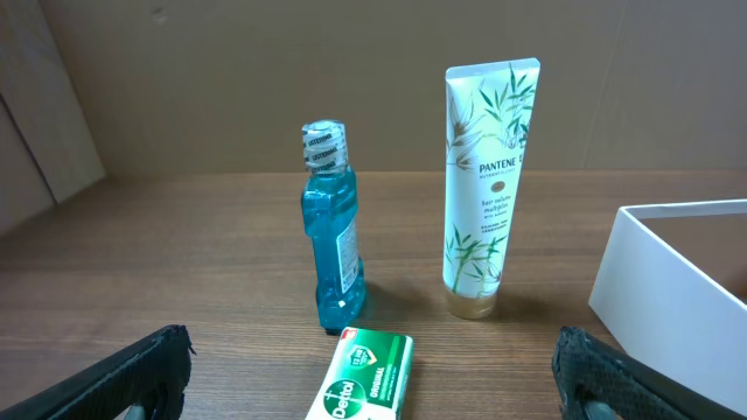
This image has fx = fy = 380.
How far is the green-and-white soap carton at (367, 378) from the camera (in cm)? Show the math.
Real span ≈ 5.6 cm
Endpoints: (327, 372), (407, 384)
Span in the image = √((407 − 327)² + (384 − 372)²) = 81 px
Depth = focal length × real span / span in the image = 380 × 5.6 / 81 = 26.3 cm
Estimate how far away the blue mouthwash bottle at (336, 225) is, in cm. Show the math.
Real span ≈ 4.0 cm
Endpoints: (305, 229), (355, 224)
Span in the image = √((355 − 305)² + (229 − 224)²) = 50 px
Depth = focal length × real span / span in the image = 380 × 4.0 / 50 = 30.4 cm
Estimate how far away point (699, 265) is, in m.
0.323
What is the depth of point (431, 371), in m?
0.294
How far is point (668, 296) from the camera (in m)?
0.241
